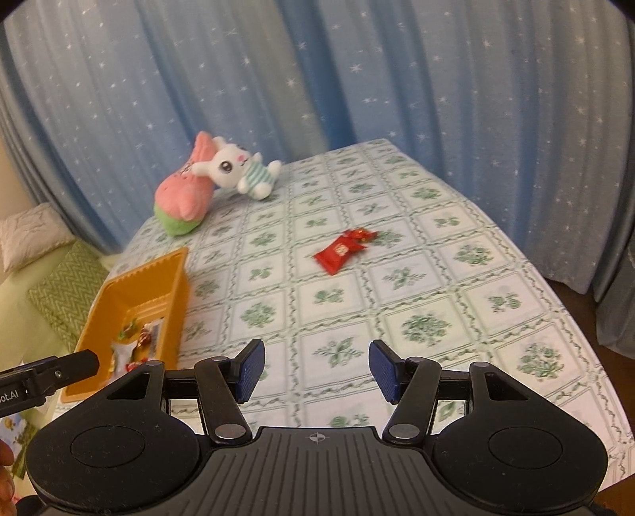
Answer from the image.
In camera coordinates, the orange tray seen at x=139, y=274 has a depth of 474 millimeters.
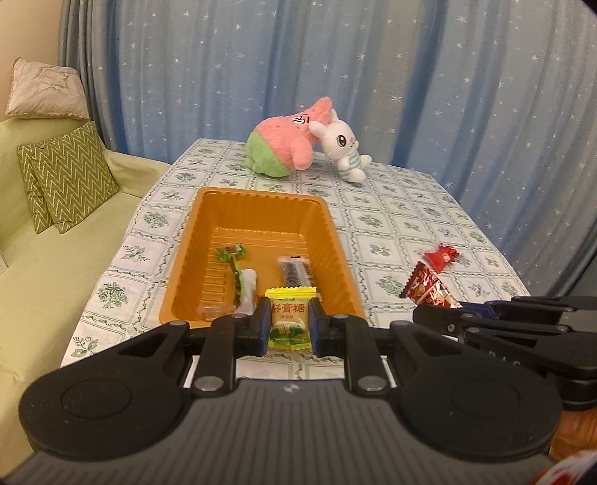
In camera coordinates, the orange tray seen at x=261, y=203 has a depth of 462 millimeters.
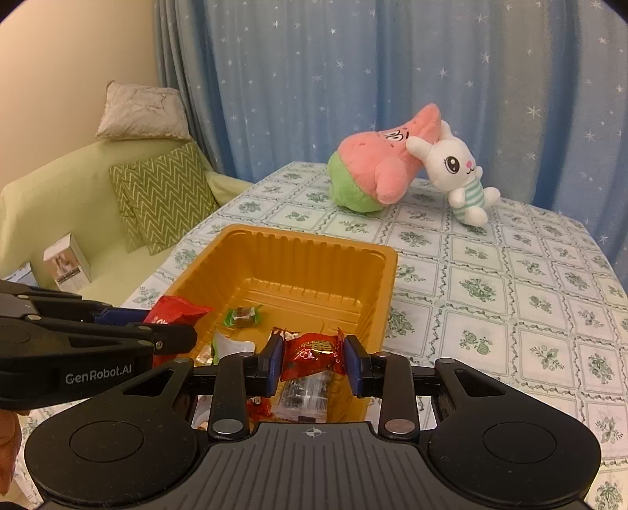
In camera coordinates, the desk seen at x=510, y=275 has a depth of 359 millimeters.
